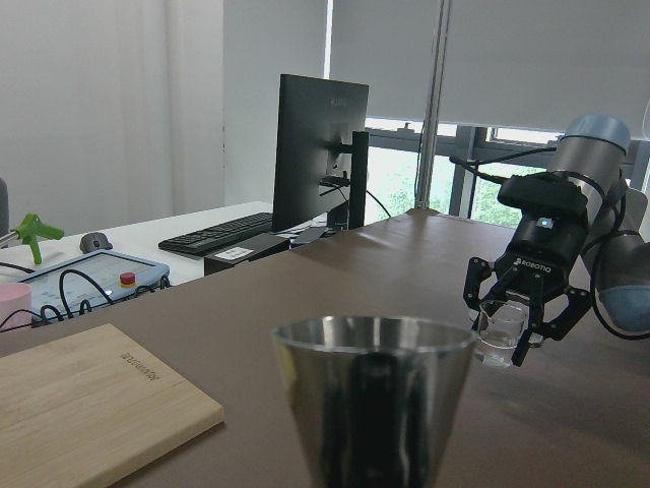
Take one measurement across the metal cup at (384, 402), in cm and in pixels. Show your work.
Real span ~ 6.4 cm
Endpoints: (290, 401), (456, 403)
Span in pixels = sqrt((456 - 290)**2 + (403 - 401)**2) = 166 px
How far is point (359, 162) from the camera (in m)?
1.138
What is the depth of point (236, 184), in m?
2.462
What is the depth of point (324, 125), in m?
1.088
